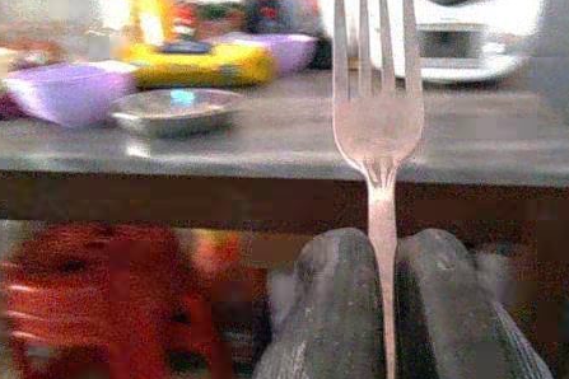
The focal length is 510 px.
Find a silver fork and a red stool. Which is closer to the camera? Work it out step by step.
Silver fork: at (377, 122), depth: about 12.1 cm
Red stool: at (106, 294), depth: about 83.1 cm
Depths: 12.1 < 83.1
Answer: silver fork
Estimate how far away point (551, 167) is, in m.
0.493
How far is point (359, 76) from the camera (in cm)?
12.5
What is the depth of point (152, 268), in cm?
87.5
